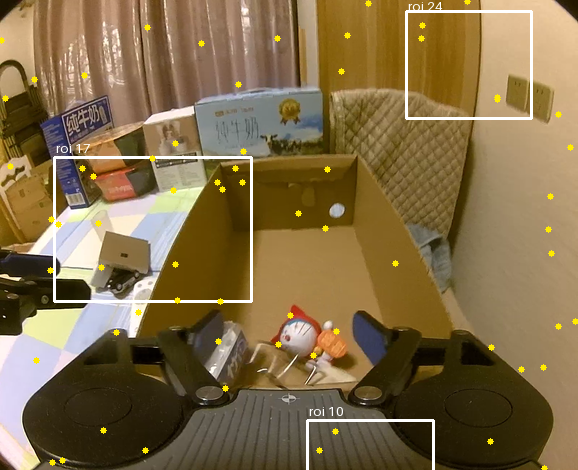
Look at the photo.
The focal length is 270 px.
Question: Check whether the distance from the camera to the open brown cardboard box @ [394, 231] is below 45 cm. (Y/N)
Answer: Y

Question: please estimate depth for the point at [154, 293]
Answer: approximately 18.6 cm

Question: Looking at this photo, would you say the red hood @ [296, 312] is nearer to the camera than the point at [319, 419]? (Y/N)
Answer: N

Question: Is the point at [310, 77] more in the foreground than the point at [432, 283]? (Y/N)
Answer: N

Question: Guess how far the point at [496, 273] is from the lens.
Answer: approximately 62.2 cm

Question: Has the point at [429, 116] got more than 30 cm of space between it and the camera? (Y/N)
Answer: Y

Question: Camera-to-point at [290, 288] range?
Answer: approximately 36.2 cm

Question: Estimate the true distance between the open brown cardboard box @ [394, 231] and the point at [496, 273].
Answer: approximately 62.8 cm

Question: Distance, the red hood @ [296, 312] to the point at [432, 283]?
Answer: approximately 14.4 cm

